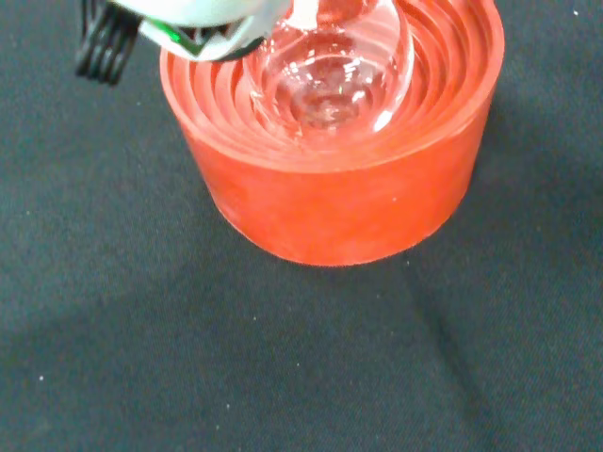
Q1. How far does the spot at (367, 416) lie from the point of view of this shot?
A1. Approx. 6.1 inches.

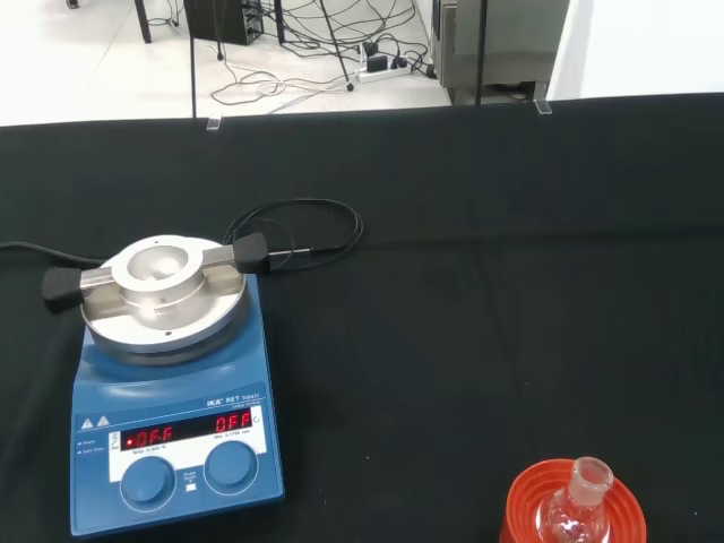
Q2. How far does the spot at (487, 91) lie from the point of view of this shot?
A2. Approx. 99.1 inches.

